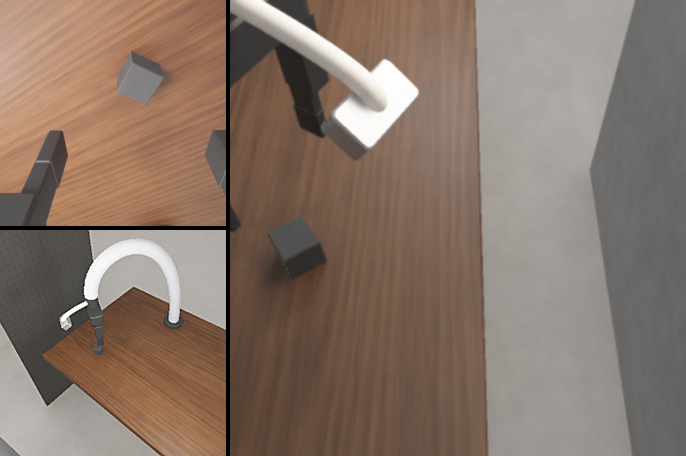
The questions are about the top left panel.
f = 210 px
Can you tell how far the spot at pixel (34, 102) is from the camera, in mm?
263 millimeters.
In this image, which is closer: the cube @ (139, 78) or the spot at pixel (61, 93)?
The cube @ (139, 78).
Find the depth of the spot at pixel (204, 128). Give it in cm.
28 centimeters.
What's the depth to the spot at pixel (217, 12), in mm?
199 millimeters.
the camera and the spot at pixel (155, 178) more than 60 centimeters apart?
No.
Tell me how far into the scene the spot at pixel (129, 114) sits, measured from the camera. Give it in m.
0.27 meters.
